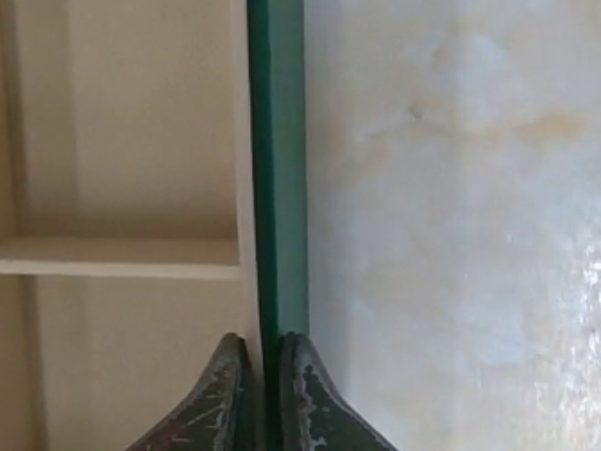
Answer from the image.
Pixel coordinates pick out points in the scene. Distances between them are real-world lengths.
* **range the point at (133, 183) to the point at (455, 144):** 0.077 m
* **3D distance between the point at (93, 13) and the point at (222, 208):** 0.054 m
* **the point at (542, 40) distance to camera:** 0.178 m
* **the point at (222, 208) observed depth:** 0.184 m
